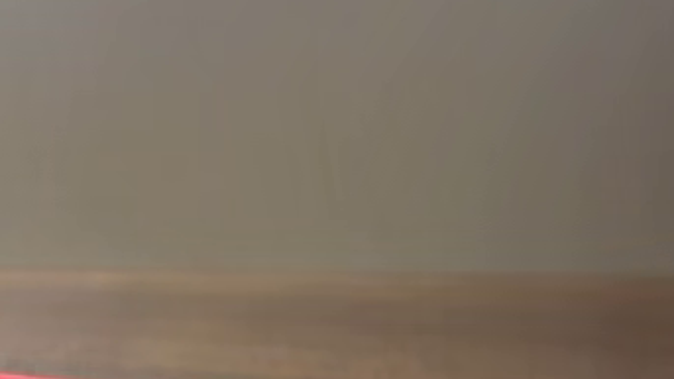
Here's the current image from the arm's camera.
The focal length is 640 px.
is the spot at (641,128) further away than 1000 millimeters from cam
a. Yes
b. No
b.
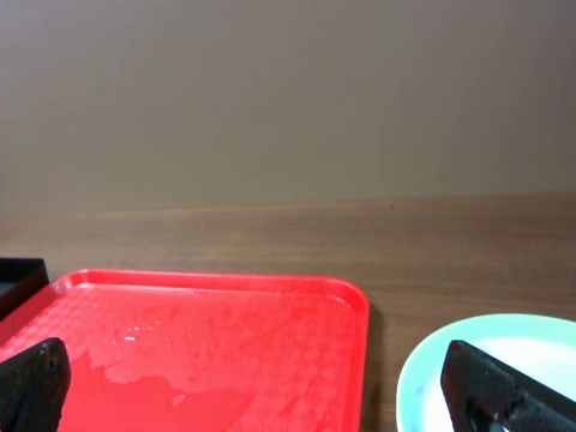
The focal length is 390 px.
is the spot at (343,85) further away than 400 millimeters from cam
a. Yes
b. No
a.
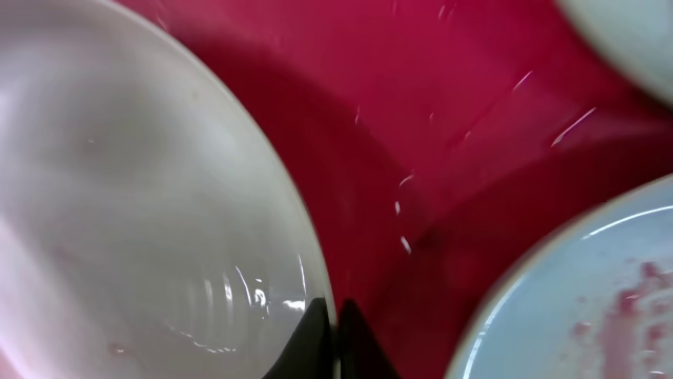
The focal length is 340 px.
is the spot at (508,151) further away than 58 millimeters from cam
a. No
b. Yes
b.
